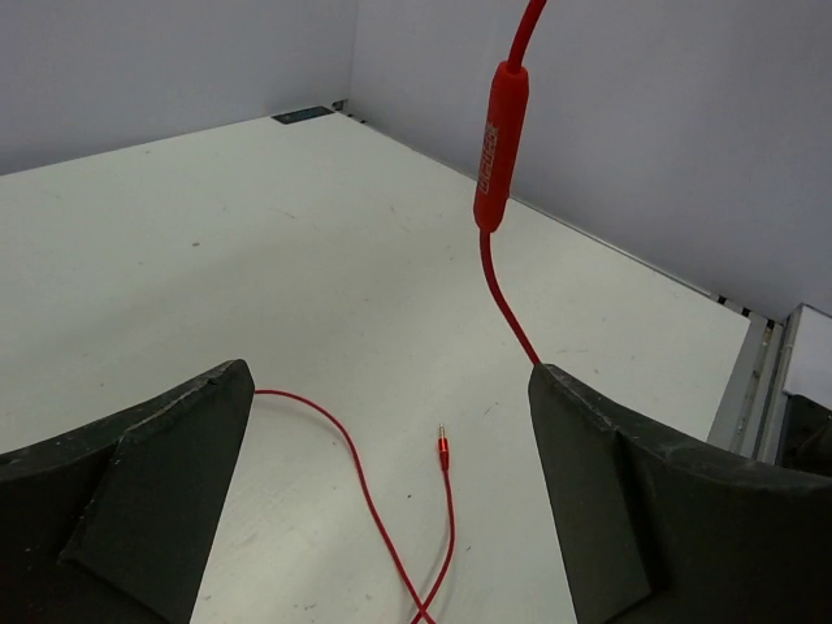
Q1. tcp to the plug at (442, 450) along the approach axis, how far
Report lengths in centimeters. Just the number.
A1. 8.1

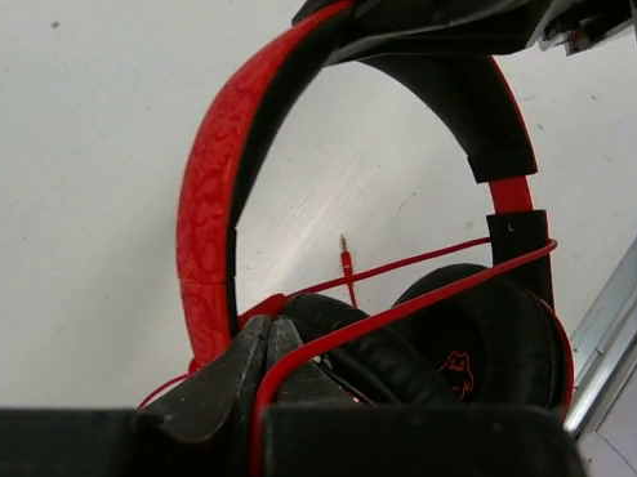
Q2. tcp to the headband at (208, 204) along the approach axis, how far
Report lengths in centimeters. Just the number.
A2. 2.9

